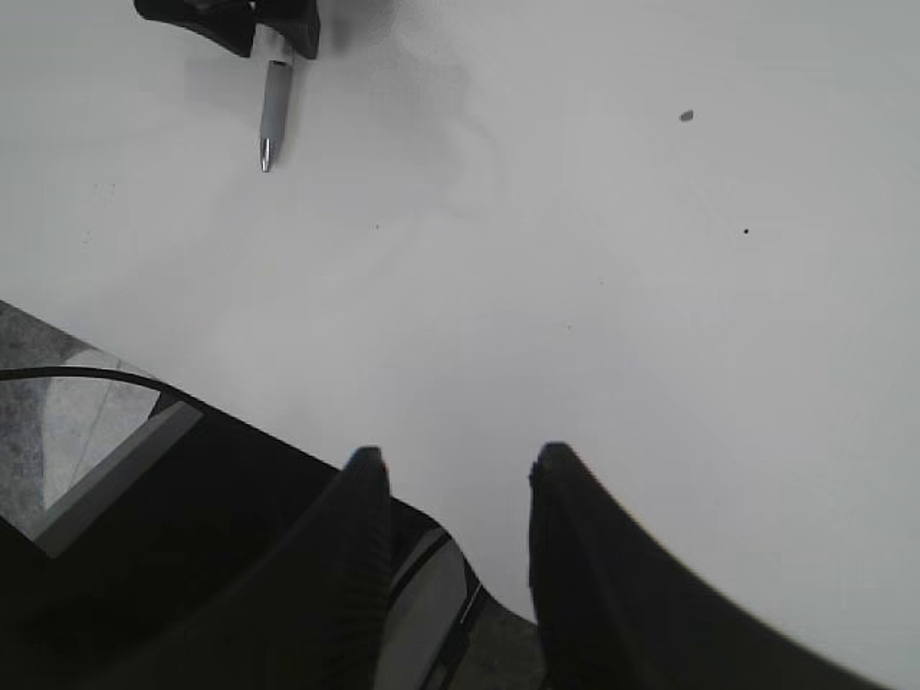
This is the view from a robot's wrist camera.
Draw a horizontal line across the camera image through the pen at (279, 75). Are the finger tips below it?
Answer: Yes.
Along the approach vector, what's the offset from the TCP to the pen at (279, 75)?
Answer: The approach-axis offset between the TCP and the pen at (279, 75) is 28.7 centimetres.
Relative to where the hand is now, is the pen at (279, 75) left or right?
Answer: Aligning the TCP with the pen at (279, 75) requires a shift to the left.
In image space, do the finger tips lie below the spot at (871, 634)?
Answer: No.
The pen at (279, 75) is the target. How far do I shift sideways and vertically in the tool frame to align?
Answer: The alignment correction needed for the pen at (279, 75) in the gripper's frame is 8.5 centimetres to the left and 3.6 centimetres up.
